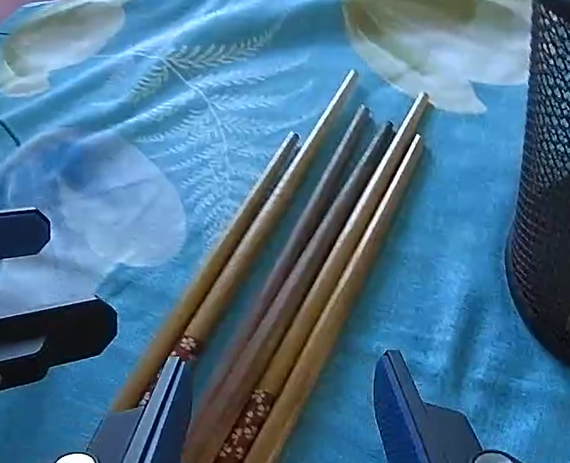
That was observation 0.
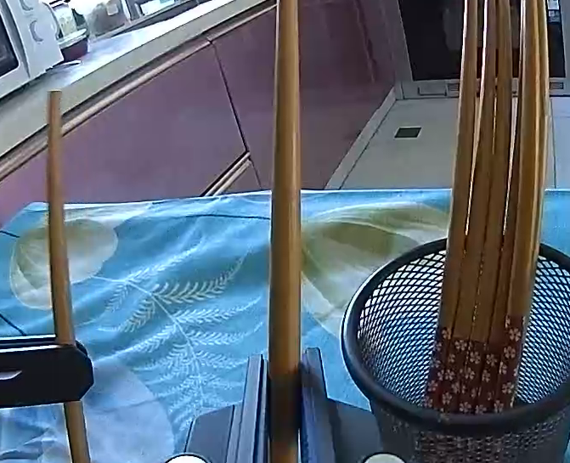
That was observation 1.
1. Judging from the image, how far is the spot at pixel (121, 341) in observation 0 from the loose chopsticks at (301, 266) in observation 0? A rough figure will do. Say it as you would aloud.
Six centimetres.
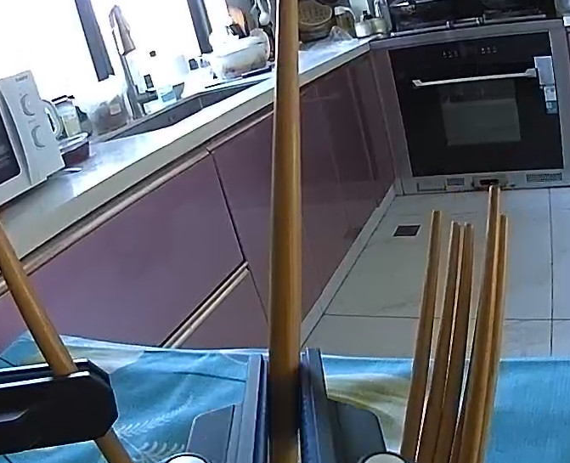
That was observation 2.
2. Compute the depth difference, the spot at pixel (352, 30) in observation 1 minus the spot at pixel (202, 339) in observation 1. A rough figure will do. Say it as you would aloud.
One hundred seventy centimetres.
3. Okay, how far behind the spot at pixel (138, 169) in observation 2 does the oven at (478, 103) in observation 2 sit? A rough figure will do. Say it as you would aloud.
One hundred eighteen centimetres.
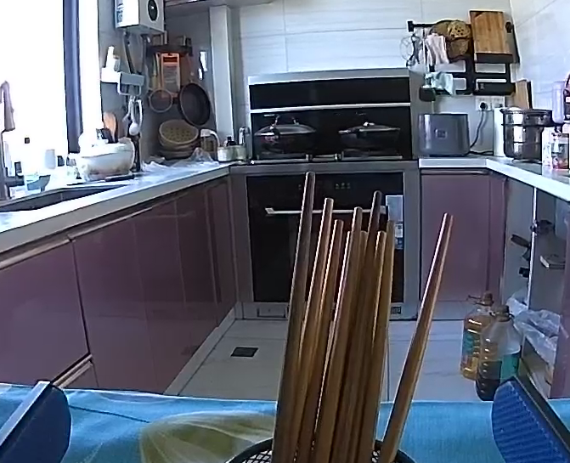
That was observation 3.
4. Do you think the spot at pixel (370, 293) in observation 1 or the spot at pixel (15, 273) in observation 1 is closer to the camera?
The spot at pixel (370, 293) in observation 1.
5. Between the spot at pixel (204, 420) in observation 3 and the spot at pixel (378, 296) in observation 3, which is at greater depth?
The spot at pixel (204, 420) in observation 3.
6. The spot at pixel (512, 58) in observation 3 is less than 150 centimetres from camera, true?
Nope.
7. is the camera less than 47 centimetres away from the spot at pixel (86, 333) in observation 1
Yep.
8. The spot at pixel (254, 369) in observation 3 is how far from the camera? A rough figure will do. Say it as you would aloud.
Two hundred eight centimetres.
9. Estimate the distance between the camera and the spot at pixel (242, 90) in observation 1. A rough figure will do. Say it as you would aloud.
One hundred twenty-nine centimetres.
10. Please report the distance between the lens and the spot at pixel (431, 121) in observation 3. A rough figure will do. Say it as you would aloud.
Two hundred forty-one centimetres.
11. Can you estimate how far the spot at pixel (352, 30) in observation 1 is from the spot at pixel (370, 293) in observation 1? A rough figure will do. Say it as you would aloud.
Two hundred five centimetres.
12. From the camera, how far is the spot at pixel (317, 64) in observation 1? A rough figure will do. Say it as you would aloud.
One hundred seventy-two centimetres.
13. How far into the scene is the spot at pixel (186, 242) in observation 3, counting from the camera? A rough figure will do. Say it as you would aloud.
Two hundred three centimetres.
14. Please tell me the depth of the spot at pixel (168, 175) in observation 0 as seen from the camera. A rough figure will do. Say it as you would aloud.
Twenty-two centimetres.
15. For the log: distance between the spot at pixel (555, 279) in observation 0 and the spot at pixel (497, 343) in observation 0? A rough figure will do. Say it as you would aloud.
Three centimetres.
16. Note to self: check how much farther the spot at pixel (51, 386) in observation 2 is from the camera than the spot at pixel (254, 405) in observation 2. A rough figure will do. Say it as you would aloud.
Two centimetres.
